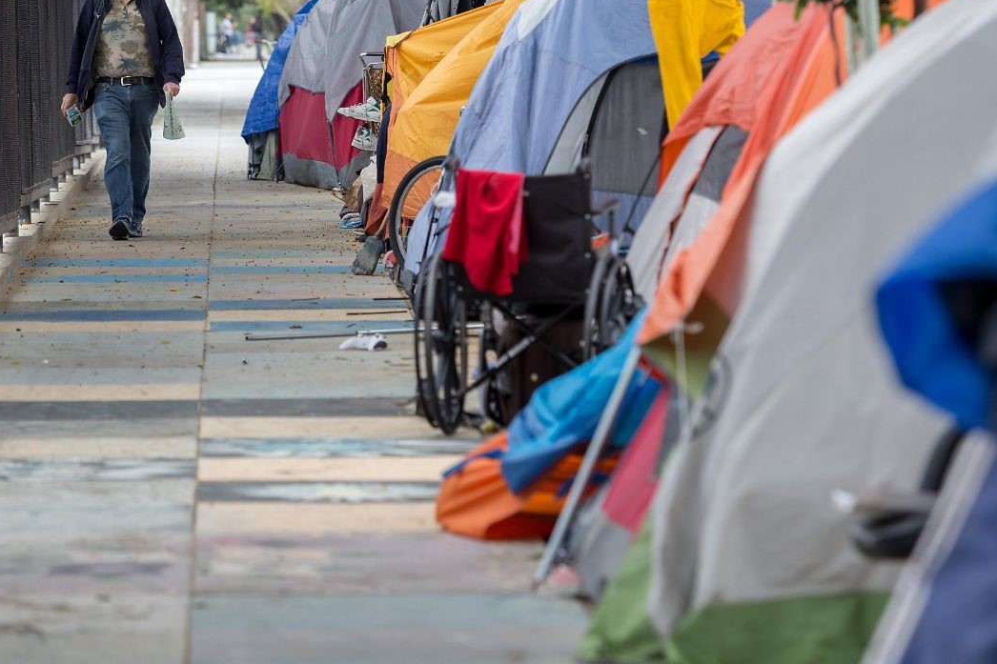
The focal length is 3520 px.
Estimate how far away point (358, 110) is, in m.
28.391
